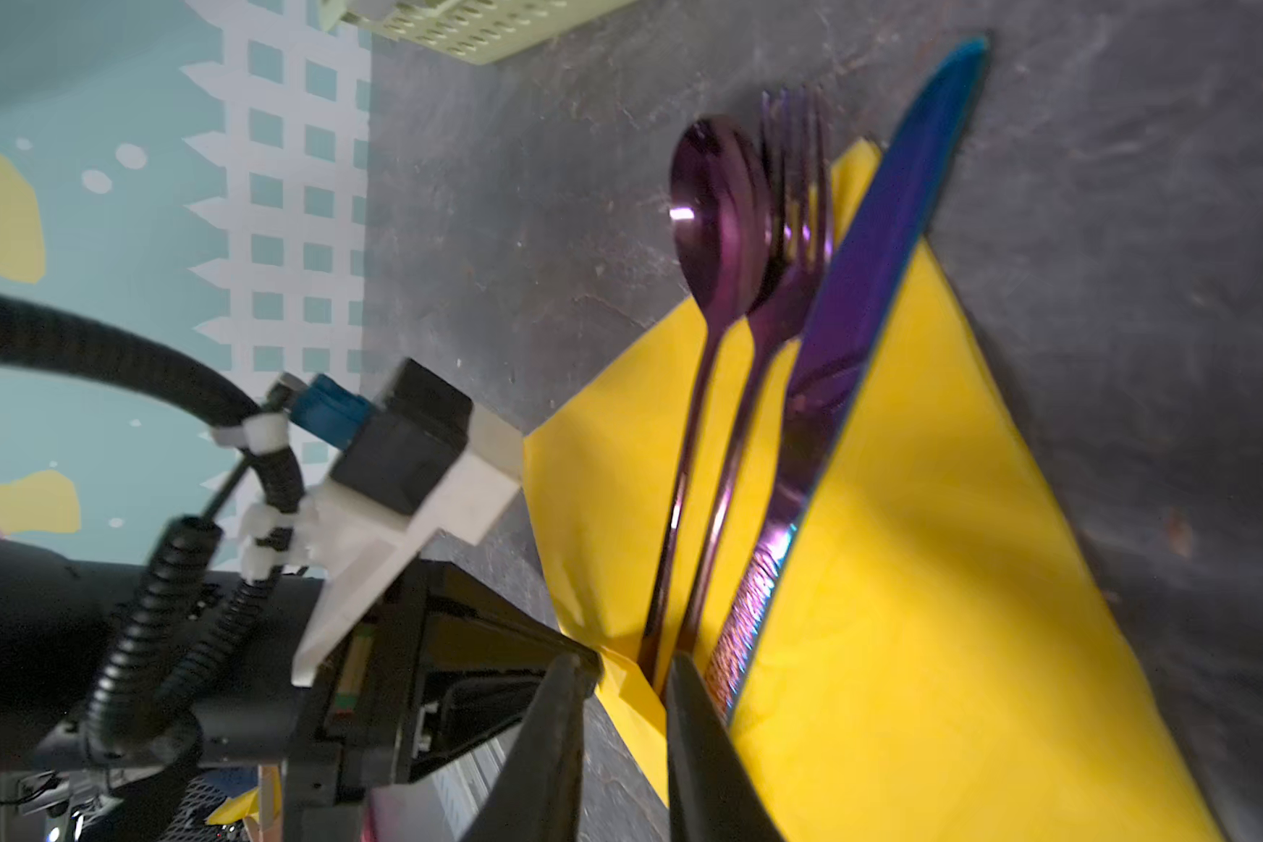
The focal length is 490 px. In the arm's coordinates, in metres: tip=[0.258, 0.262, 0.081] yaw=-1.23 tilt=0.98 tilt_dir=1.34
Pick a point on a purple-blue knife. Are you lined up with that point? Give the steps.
Purple-blue knife: at (860, 284)
Where the gripper would land if lowered vertically: (806, 603)
Error right in the image ≈ 0.017 m
Error up in the image ≈ 0.081 m
Image right, in the arm's axes = (cos(yaw), sin(yaw)) = (cos(-1.23), sin(-1.23)) = (0.334, -0.942)
Image up, in the arm's axes = (-sin(yaw), cos(yaw)) = (0.942, 0.334)
Move = error right × image right + error up × image up = 0.017 × (0.334, -0.942) + 0.081 × (0.942, 0.334) = (0.082, 0.011) m
Target = tip + move = (0.258, 0.262) + (0.082, 0.011) = (0.340, 0.273) m
Length of the move = √(0.082² + 0.011²) = 0.083 m
Lined up (within 0.02 m)? 0.083 ≥ 0.02, so no
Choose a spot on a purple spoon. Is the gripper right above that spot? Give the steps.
Purple spoon: at (720, 200)
Where the gripper would land if lowered vertically: (806, 603)
Error right in the image ≈ -0.014 m
Error up in the image ≈ 0.106 m
Image right, in the arm's axes = (cos(yaw), sin(yaw)) = (cos(-1.23), sin(-1.23)) = (0.334, -0.942)
Image up, in the arm's axes = (-sin(yaw), cos(yaw)) = (0.942, 0.334)
Move = error right × image right + error up × image up = -0.014 × (0.334, -0.942) + 0.106 × (0.942, 0.334) = (0.095, 0.049) m
Target = tip + move = (0.258, 0.262) + (0.095, 0.049) = (0.353, 0.311) m
Length of the move = √(0.095² + 0.049²) = 0.107 m
Lined up (within 0.02 m)? 0.107 ≥ 0.02, so no
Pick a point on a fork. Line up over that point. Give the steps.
Fork: at (792, 118)
Where the gripper would land if lowered vertically: (806, 603)
Error right in the image ≈ -0.002 m
Error up in the image ≈ 0.128 m
Image right, in the arm's axes = (cos(yaw), sin(yaw)) = (cos(-1.23), sin(-1.23)) = (0.334, -0.942)
Image up, in the arm's axes = (-sin(yaw), cos(yaw)) = (0.942, 0.334)
Move = error right × image right + error up × image up = -0.002 × (0.334, -0.942) + 0.128 × (0.942, 0.334) = (0.120, 0.045) m
Target = tip + move = (0.258, 0.262) + (0.120, 0.045) = (0.378, 0.307) m
Length of the move = √(0.120² + 0.045²) = 0.128 m
Lined up before moving (within 0.02 m)? 0.128 ≥ 0.02, so no
